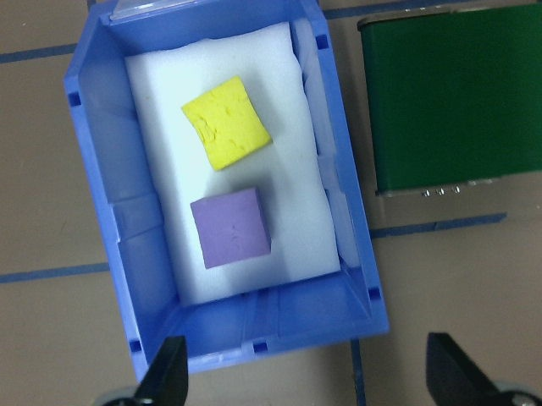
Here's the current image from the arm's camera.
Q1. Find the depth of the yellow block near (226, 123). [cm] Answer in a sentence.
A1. The estimated depth of the yellow block near (226, 123) from the camera is 33.7 cm.

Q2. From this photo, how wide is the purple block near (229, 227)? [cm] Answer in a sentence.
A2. The span of the purple block near (229, 227) from edge to edge is 5.8 cm.

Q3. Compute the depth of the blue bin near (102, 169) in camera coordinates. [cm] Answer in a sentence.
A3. In this image, the depth of the blue bin near (102, 169) is roughly 29.7 cm.

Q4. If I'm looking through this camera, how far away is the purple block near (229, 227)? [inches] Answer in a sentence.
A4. The camera sees the purple block near (229, 227) at a depth of 13.4 in.

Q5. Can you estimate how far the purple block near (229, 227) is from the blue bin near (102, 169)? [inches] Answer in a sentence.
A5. A straight line from the blue bin near (102, 169) to the purple block near (229, 227) would be 4.4 in long.

